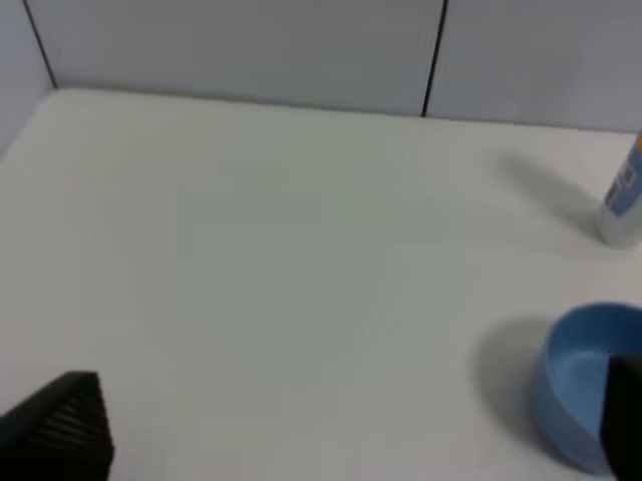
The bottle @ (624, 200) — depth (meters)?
Somewhere near 0.513 meters.
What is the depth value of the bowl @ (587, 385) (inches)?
It's 16.8 inches away.
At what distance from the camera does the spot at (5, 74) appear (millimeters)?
Somewhere near 567 millimeters.
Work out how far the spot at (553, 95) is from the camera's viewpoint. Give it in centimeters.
The depth is 64.2 centimeters.
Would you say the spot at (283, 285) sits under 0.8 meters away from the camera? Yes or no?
Yes
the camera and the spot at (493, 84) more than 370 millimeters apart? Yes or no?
Yes
